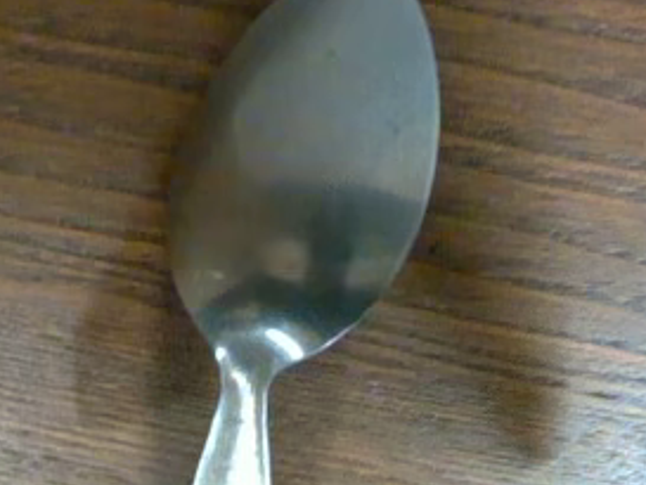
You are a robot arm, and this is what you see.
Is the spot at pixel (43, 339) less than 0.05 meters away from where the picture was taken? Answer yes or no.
No.
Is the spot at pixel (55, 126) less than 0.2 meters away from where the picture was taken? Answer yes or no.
Yes.
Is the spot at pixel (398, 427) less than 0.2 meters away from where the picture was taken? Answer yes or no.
Yes.
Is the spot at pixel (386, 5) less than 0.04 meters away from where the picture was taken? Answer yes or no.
No.
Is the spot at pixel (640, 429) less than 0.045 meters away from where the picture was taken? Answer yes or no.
No.
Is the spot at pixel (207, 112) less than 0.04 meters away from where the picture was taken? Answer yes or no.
No.
